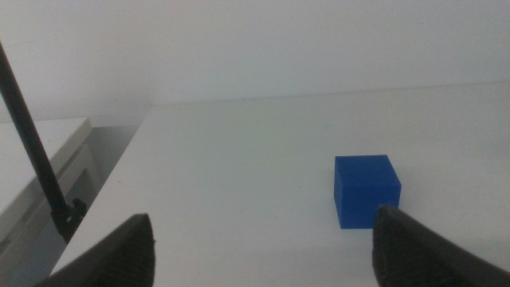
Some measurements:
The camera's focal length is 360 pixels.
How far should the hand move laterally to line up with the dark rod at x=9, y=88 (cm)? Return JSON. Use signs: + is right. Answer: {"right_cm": -25.9}
